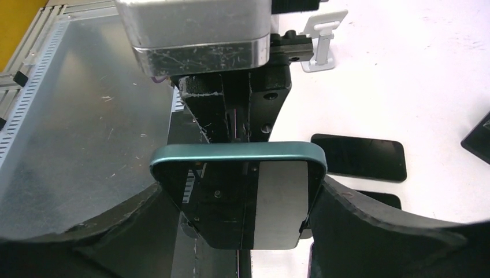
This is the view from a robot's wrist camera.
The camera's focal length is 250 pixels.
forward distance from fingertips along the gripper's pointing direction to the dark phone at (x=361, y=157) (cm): 15.8
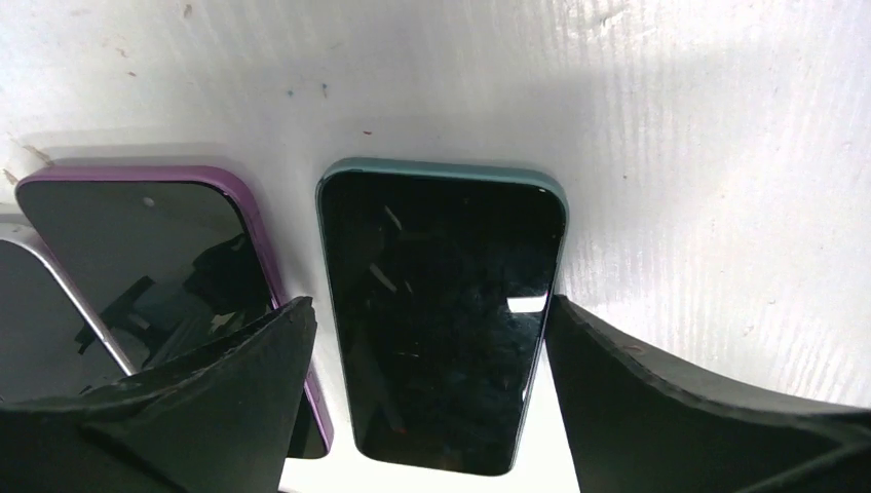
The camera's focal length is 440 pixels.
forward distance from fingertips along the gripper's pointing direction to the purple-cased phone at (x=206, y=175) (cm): 1.7
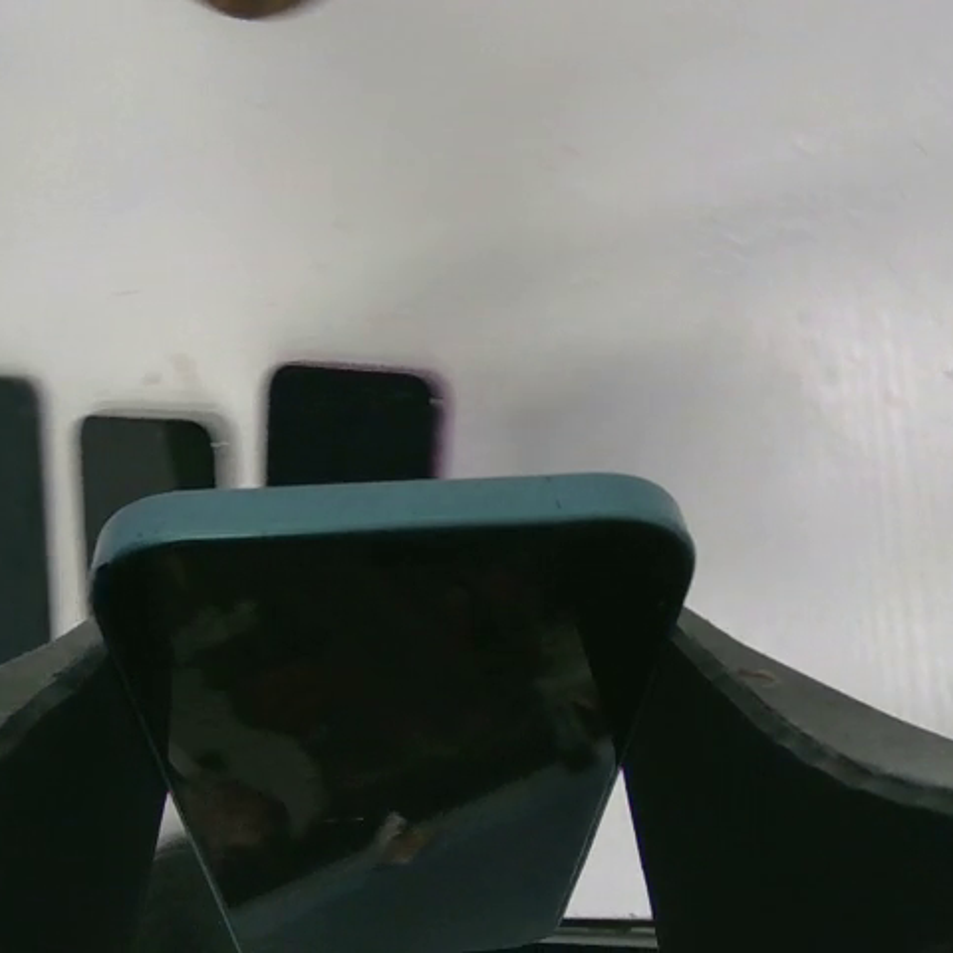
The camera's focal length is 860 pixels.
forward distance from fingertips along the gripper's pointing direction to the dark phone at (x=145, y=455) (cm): 15.0
